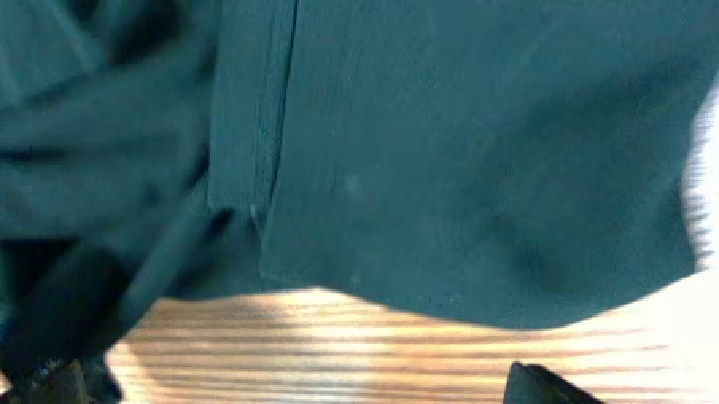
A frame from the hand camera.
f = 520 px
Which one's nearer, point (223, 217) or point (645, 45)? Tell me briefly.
That would be point (645, 45).

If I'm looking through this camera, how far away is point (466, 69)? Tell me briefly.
Roughly 136 millimeters.

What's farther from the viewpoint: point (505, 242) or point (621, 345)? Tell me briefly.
Point (621, 345), by depth.

